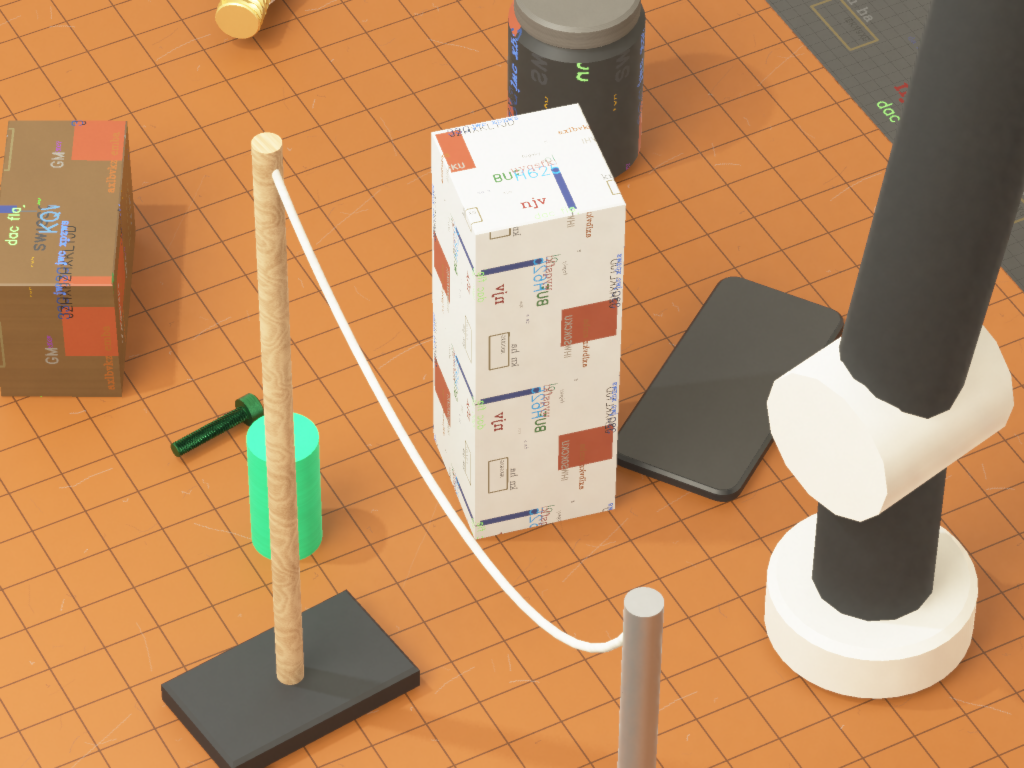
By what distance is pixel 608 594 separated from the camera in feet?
6.770

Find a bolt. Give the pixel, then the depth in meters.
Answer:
[220, 425], 2.127 meters

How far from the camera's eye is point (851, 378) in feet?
6.243

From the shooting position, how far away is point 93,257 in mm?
2111

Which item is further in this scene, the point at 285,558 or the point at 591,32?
the point at 591,32

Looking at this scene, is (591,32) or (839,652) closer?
(839,652)

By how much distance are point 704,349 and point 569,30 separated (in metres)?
0.177

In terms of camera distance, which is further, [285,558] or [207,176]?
[207,176]

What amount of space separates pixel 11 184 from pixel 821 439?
1.527 ft

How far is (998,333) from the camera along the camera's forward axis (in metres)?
2.191

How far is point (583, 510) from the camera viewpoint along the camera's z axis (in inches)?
82.50

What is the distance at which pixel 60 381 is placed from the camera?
214.5 centimetres

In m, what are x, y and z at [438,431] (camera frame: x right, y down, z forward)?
(-0.036, 0.023, 2.120)

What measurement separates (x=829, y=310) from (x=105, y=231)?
371mm

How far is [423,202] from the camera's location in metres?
2.256

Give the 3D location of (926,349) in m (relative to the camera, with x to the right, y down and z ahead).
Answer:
(0.180, -0.015, 1.867)

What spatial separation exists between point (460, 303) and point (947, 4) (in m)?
0.365

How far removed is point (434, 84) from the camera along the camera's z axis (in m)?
2.321
